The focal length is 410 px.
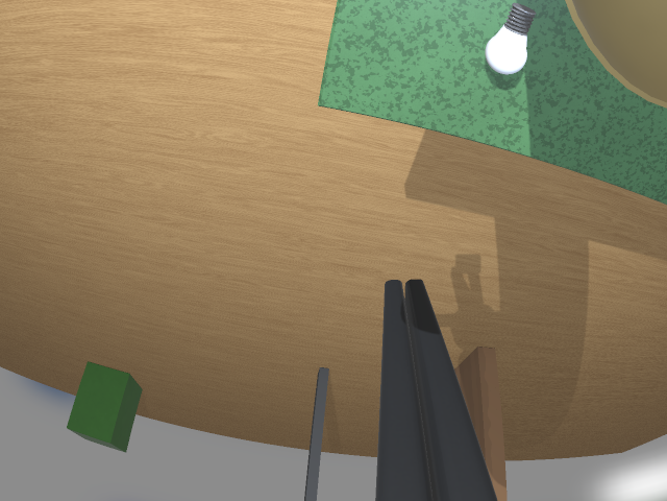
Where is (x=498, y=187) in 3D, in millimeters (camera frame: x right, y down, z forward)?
(451, -174, 1048)

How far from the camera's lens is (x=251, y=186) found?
45.39 inches

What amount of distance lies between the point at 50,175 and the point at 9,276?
1.134m

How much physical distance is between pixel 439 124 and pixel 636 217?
119.7 centimetres

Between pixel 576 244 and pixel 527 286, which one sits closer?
pixel 576 244

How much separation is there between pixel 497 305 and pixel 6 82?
1.889 m

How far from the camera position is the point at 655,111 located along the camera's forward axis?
20.5 cm

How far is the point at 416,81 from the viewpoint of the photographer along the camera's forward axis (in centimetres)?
22.7

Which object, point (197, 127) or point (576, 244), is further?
point (576, 244)

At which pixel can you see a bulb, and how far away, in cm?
[511, 42], 17.8 cm

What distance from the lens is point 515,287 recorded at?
4.584 feet

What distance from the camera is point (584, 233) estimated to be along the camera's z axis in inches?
44.73

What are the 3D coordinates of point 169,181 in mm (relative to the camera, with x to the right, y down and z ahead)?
(-501, -208, 1166)

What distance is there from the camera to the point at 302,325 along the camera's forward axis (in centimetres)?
176.3

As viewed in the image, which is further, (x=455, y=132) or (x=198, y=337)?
(x=198, y=337)

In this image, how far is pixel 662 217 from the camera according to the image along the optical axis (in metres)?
1.025

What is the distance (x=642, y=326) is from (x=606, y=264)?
26.45 inches

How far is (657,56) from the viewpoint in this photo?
0.153m
